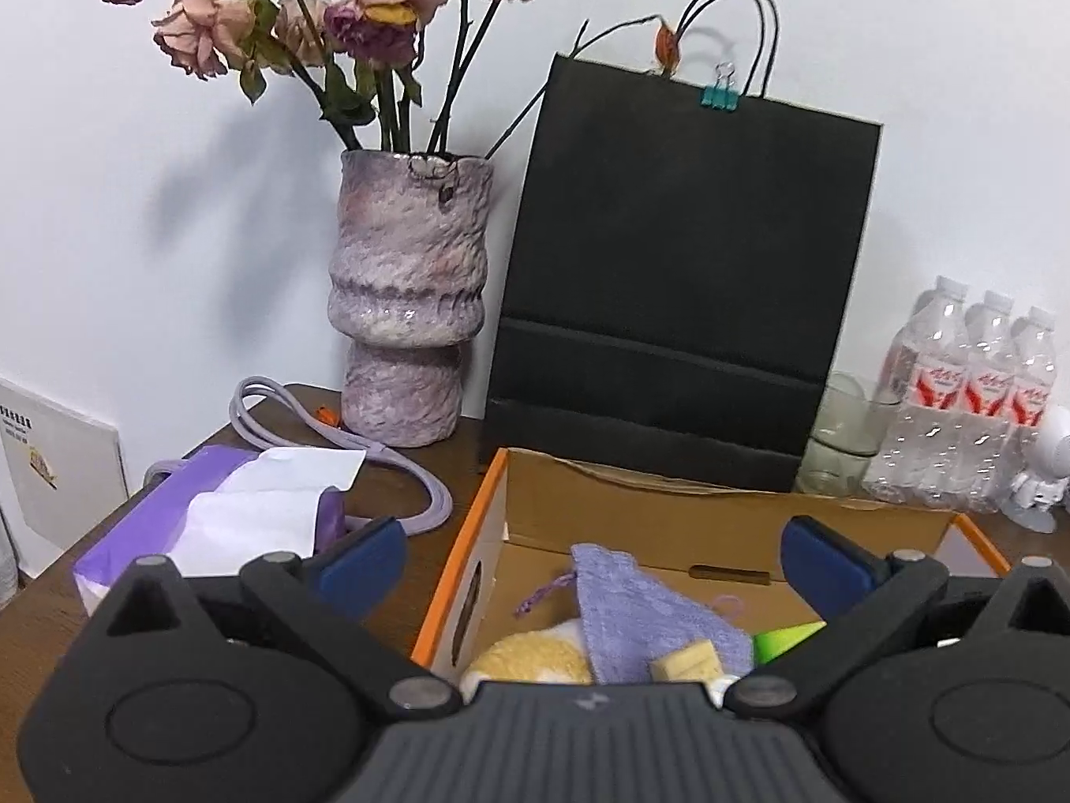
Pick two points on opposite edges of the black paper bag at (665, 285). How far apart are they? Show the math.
Physical size ≈ 25.1 cm
Opposite edges: (511, 253), (840, 322)
Size in the image = √((840 − 511)² + (322 − 253)²) = 336 px
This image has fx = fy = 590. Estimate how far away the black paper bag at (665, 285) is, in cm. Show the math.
Depth = focal length × physical size ÷ size in the image = 590 × 25.1 ÷ 336 = 44.1 cm
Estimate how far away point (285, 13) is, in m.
0.359
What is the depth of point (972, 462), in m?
0.516
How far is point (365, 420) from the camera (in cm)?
47.7
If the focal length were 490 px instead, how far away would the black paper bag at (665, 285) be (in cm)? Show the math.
Depth = focal length × physical size ÷ size in the image = 490 × 25.1 ÷ 336 = 36.6 cm
